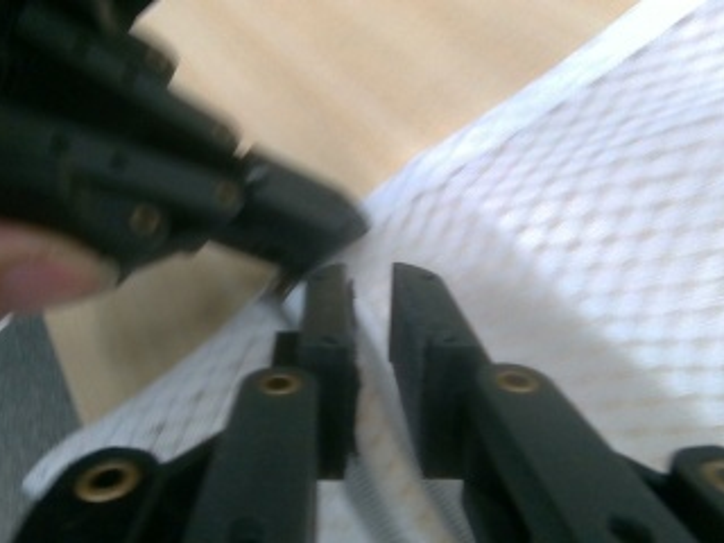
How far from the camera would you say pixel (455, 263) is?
13.7 centimetres.
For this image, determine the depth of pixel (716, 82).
13.2 centimetres.
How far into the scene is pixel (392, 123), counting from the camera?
16.4 centimetres.
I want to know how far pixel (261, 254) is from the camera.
12.6 centimetres.
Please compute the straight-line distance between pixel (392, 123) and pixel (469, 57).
3.3 centimetres.
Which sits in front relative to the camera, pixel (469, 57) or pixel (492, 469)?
Pixel (492, 469).
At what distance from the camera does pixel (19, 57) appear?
7.4 centimetres.
